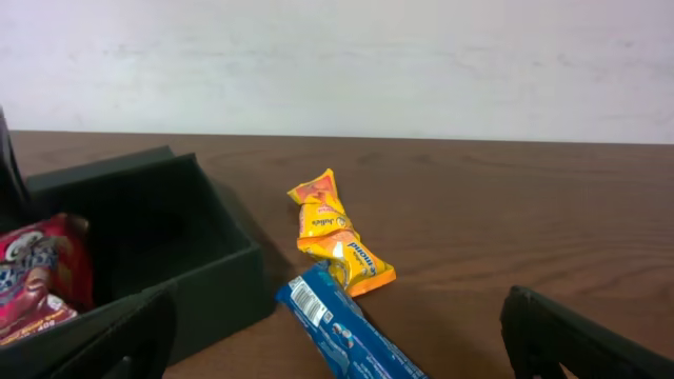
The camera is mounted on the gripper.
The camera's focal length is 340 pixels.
With respect to the gripper, is the blue packet at [361, 354] located on the left or on the right? Answer: Right
Would moving the gripper 12 cm in its pointing direction leave it still before the yellow-orange packet at [329, 241]? (yes/no) Answer: Yes
Find how much the blue packet at [361, 354] is above or below the end effector axis, per the wrist camera. Answer: Down by 11.6 cm
